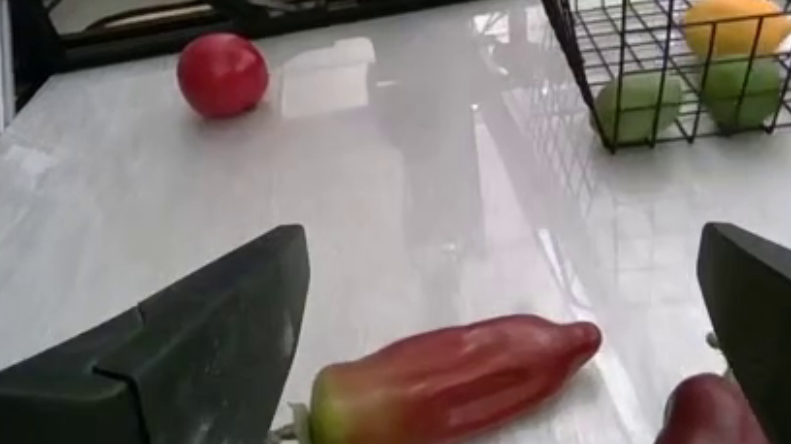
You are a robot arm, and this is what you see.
The green fruit at (642, 84) is roughly 0.051 meters across.
The red pepper at (402, 402) has a width of 0.042 meters.
The span of the red pepper at (402, 402) along its longest direction is 0.129 meters.
The distance from the camera to the green fruit at (642, 84) is 0.392 meters.
